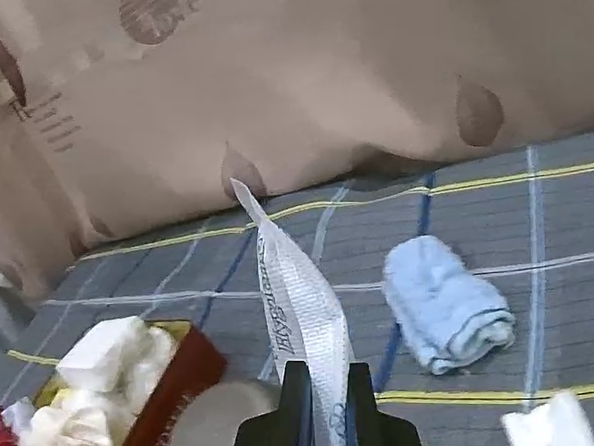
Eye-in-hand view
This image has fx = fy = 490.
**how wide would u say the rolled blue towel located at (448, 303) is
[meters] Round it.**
0.07

